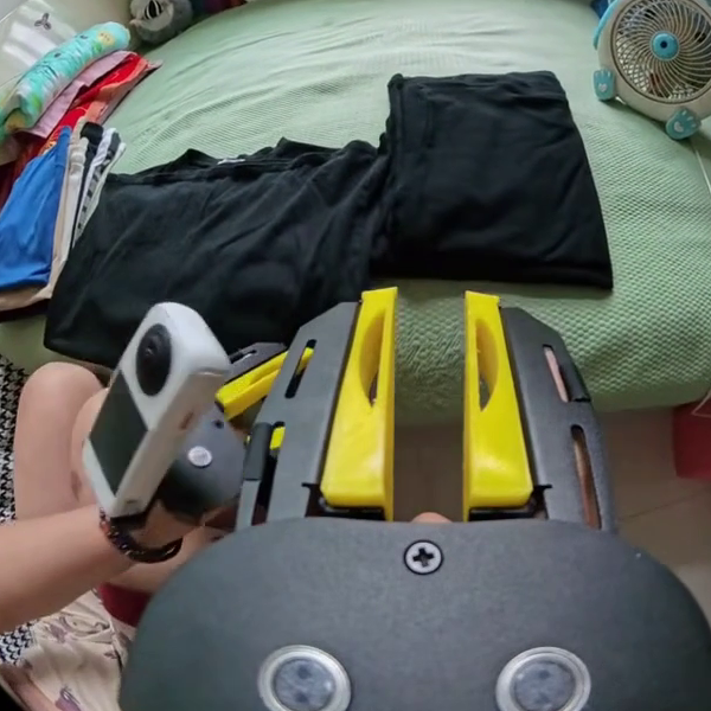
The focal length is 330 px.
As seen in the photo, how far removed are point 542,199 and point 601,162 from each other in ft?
0.56

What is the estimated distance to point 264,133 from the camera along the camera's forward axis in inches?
18.56

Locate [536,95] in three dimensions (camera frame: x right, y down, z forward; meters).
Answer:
(0.229, -0.351, 0.308)

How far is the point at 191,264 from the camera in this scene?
1.249ft

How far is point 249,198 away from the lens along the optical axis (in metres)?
0.40

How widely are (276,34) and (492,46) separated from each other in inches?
25.83

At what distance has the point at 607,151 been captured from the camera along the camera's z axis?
0.32 metres

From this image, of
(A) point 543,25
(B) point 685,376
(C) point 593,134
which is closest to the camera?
(B) point 685,376

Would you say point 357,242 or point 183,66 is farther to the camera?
point 183,66

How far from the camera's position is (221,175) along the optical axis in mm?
439

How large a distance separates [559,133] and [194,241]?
489mm

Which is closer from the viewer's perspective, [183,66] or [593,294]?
[593,294]

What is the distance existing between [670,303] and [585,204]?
152 millimetres

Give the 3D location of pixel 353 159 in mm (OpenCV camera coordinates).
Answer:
(-12, -239, 366)

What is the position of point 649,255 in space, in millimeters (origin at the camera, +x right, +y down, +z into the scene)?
(339, -109, 268)

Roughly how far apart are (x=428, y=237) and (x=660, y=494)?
2.788ft

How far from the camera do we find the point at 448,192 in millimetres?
289

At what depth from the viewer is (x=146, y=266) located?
1.316ft

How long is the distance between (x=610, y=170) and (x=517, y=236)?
0.749 ft

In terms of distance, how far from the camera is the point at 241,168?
42.7 cm

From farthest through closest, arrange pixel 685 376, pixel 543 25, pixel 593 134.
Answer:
pixel 543 25, pixel 593 134, pixel 685 376

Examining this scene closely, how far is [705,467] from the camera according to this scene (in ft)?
1.41

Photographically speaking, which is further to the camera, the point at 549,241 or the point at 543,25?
the point at 543,25
